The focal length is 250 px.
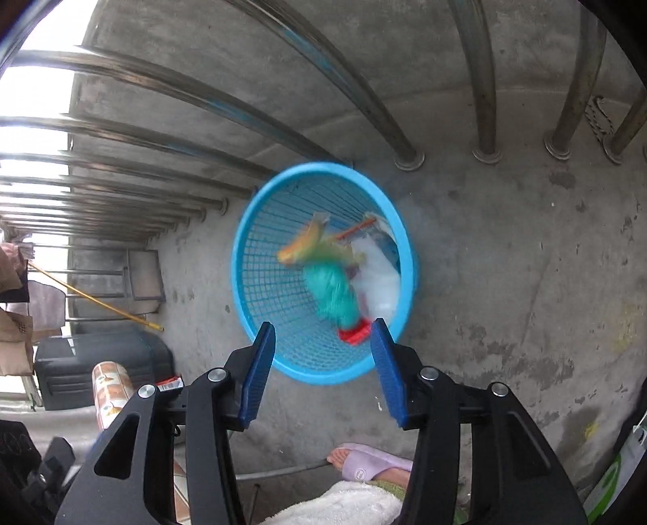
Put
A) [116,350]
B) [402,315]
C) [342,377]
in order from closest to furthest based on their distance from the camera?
[402,315] < [342,377] < [116,350]

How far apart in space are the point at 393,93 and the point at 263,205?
0.336m

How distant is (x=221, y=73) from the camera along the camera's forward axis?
0.311 metres

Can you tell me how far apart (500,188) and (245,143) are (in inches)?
23.33

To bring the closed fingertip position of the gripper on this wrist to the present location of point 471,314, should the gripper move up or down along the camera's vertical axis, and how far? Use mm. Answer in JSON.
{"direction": "down", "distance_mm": 40}

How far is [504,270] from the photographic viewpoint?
1.005 ft

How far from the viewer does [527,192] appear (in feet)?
0.911

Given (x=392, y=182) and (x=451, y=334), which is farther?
(x=392, y=182)

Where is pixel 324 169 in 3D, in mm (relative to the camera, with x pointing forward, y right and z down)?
(236, 3, -97)

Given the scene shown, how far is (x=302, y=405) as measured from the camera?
53.7 centimetres

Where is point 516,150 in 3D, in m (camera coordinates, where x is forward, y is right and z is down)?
(0.280, 0.322, -0.191)

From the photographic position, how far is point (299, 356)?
298mm

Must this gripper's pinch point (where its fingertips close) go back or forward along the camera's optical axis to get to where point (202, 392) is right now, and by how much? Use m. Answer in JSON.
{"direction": "back", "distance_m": 0.064}

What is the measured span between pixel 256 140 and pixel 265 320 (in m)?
0.467

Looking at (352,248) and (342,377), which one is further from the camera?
(352,248)

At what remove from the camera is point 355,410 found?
0.453 meters

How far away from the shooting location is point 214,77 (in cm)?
31.9

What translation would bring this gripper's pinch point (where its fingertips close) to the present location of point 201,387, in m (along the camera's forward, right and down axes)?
(-0.062, -0.040, 0.003)

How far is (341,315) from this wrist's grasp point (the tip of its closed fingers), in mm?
208

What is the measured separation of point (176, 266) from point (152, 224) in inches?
10.49

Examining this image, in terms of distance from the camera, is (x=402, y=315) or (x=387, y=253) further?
(x=387, y=253)

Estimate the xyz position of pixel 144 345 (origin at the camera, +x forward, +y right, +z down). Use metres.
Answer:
(0.974, -0.889, 0.400)

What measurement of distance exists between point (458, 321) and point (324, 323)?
218mm

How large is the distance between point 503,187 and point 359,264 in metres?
0.270

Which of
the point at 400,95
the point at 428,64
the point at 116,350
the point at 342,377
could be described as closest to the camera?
the point at 342,377

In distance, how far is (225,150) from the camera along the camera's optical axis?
1.958 ft

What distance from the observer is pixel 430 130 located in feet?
1.218
